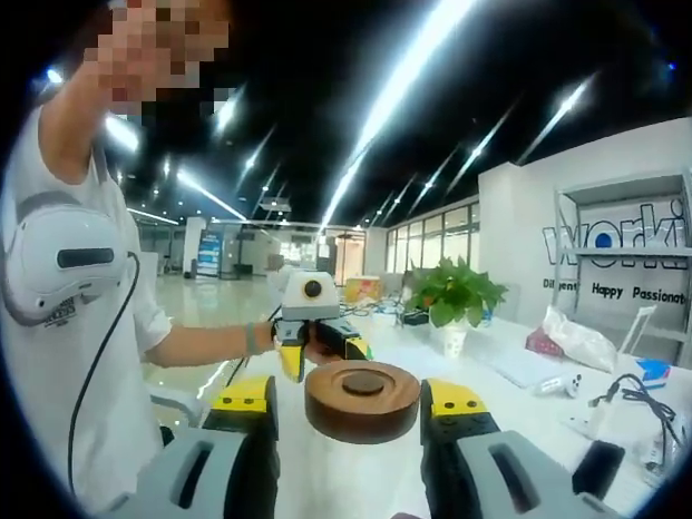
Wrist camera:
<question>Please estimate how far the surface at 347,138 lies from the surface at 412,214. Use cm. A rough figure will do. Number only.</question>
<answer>284</answer>
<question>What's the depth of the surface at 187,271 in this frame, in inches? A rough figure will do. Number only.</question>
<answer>196</answer>
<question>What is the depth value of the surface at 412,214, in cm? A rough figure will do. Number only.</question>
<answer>538</answer>
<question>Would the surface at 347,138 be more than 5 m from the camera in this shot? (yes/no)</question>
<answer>no</answer>
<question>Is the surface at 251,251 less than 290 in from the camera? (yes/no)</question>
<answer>yes</answer>
